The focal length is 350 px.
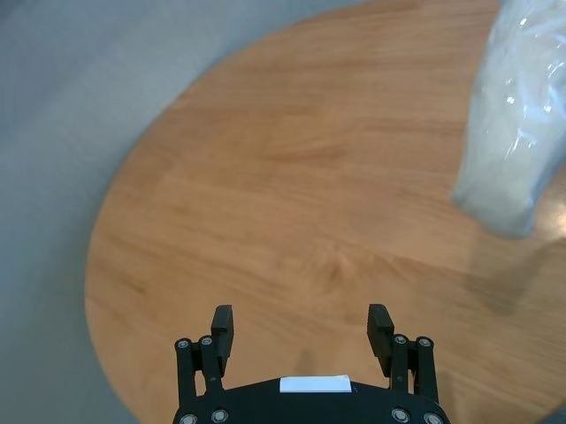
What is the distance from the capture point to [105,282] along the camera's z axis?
1.323 feet

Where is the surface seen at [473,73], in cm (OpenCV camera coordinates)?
(20.1, -14.7, 35.6)

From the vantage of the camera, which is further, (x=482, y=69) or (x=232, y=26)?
(x=232, y=26)

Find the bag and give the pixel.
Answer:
[513,115]

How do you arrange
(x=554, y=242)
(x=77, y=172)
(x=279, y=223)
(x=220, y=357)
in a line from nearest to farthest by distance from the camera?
(x=220, y=357) < (x=554, y=242) < (x=279, y=223) < (x=77, y=172)

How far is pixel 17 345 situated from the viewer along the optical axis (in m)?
0.559

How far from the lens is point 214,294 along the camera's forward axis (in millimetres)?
334

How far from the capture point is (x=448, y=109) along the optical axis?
344mm

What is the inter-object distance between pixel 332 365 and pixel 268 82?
0.390m

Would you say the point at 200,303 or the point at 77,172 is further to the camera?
the point at 77,172

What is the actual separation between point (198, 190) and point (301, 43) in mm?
278

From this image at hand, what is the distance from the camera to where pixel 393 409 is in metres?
0.108

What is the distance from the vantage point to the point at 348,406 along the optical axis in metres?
0.107

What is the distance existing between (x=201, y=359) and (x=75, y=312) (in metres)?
0.582

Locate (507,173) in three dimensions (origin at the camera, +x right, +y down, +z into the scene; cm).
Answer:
(8.5, -1.6, 12.8)

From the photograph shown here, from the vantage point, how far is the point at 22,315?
546 mm

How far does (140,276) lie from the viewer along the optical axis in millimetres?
386

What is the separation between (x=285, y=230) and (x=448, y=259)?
14.7 centimetres
